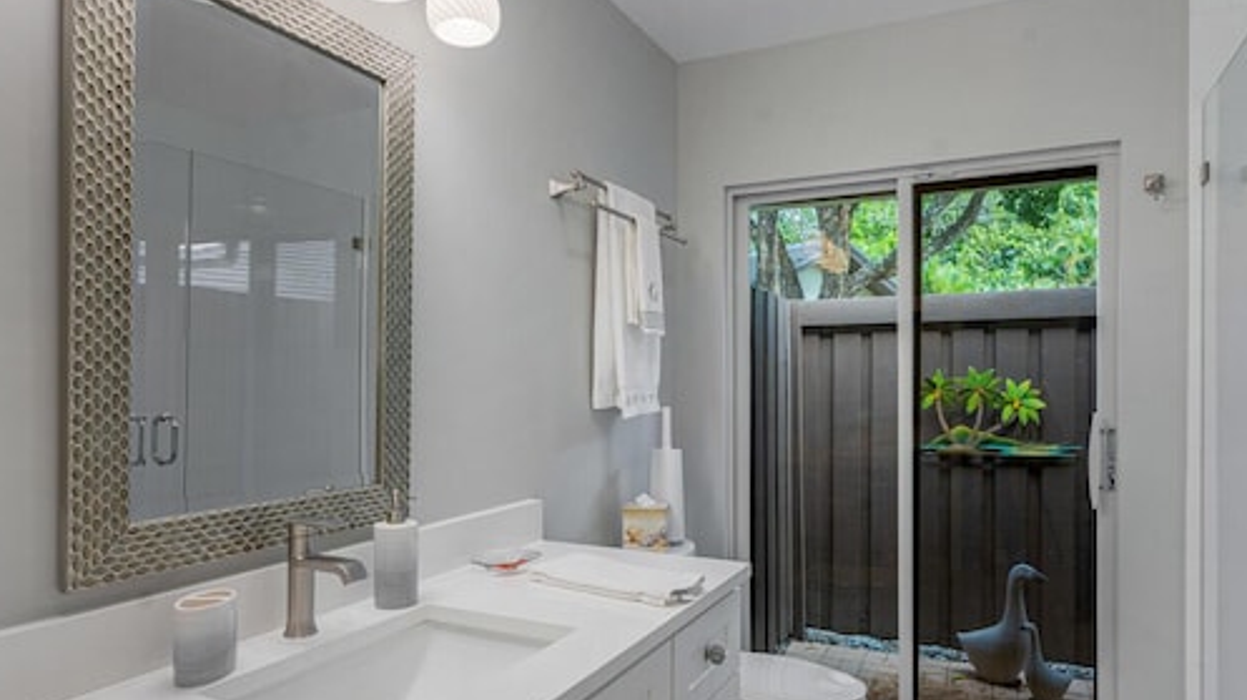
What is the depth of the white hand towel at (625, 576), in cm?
153.0
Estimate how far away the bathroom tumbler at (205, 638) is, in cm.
105.4
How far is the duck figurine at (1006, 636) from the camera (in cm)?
251.6
